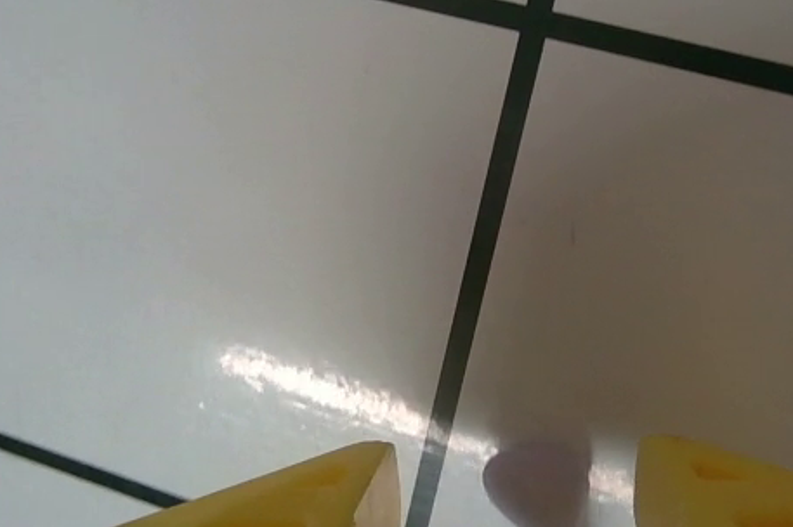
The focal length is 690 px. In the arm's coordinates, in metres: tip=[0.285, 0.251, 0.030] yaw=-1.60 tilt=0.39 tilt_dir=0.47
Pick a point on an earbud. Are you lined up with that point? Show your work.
Earbud: pixel (540, 519)
Where the gripper would land: (537, 419)
Offset right in the picture ≈ 0.000 m
Offset up in the picture ≈ -0.017 m
Picture right, in the arm's axes = (cos(yaw), sin(yaw)) = (cos(-1.60), sin(-1.60)) = (-0.029, -1.000)
Picture up, in the arm's axes = (-sin(yaw), cos(yaw)) = (1.000, -0.029)
Move = offset right × picture right + offset up × picture up = 0.000 × (-0.029, -1.000) + (-0.017) × (1.000, -0.029) = (-0.017, 0.000) m
New position = tip + move = (0.285, 0.251) + (-0.017, 0.000) = (0.268, 0.251) m
Distance to move = √((-0.017)² + 0.000²) = 0.017 m
Lined up (within 0.02 m)? 0.017 < 0.02, so yes
